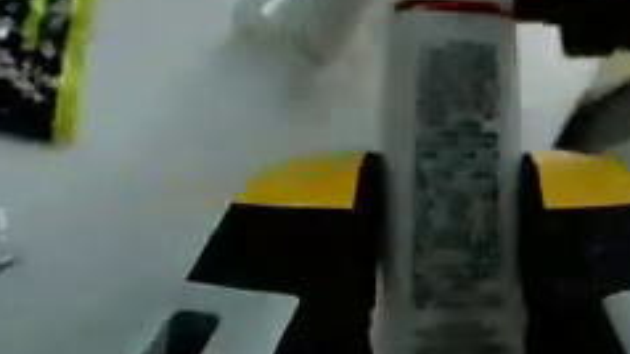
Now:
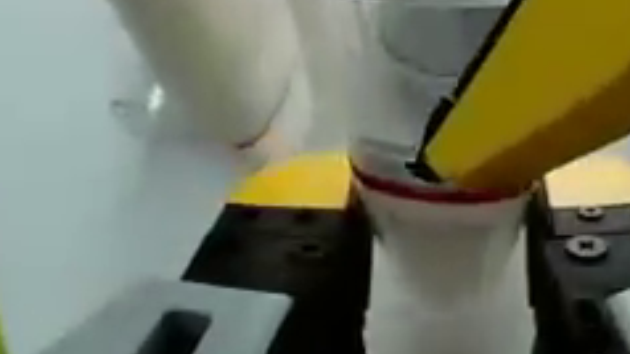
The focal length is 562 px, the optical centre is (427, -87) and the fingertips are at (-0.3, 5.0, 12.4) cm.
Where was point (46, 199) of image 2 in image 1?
[161, 36]
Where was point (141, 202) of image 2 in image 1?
[227, 73]
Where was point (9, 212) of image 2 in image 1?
[128, 31]
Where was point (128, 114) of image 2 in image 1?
[242, 7]
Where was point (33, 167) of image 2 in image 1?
[159, 11]
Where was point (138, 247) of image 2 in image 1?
[213, 107]
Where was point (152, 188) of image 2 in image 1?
[237, 68]
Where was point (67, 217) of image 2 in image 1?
[173, 54]
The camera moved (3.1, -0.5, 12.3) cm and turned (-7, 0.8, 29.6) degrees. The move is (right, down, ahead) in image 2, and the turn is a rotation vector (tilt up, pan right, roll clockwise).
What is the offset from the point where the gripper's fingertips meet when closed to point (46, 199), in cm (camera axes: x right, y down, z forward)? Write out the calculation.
Same point in image 1: (161, 36)
Lens distortion: too large to triangulate
Estimated depth ≈ 13.8 cm
Right of the camera ≈ -12.8 cm
Down from the camera ≈ 9.6 cm
From the fingertips = (right, down, depth) - fingertips = (-12.8, 9.6, 13.8) - (-0.3, 5.0, 12.4) = (-12.5, 4.6, 1.4) cm
Between the fingers? no
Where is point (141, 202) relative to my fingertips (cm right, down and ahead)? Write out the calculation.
Same point in image 1: (227, 73)
Lens distortion: too large to triangulate
Estimated depth ≈ 14.4 cm
Right of the camera ≈ -9.1 cm
Down from the camera ≈ 9.2 cm
From the fingertips = (right, down, depth) - fingertips = (-9.1, 9.2, 14.4) - (-0.3, 5.0, 12.4) = (-8.8, 4.2, 2.0) cm
Between the fingers? no
